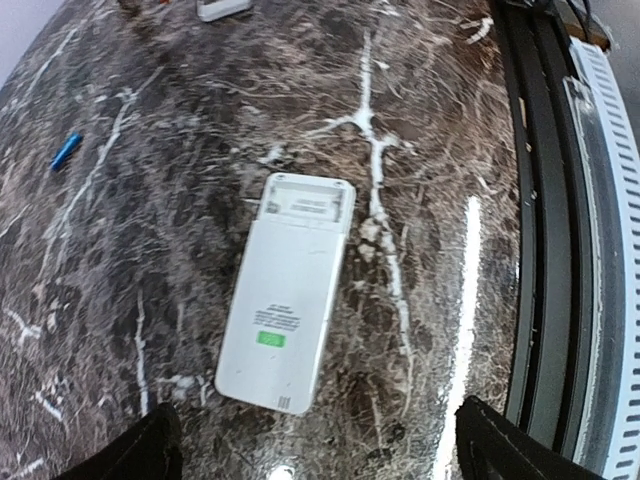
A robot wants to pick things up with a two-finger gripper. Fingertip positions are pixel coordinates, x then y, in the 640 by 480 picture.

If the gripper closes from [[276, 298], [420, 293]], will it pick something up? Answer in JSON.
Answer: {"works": false, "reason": "finger_hits_object"}

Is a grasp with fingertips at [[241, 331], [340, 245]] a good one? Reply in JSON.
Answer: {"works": false, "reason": "too_narrow"}

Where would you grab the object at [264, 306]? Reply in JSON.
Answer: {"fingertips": [[230, 276], [356, 301]]}

